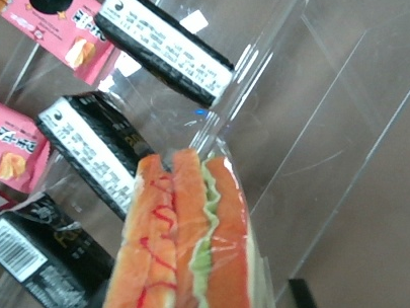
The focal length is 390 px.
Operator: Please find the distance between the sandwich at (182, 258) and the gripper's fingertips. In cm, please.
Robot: 2.9 centimeters
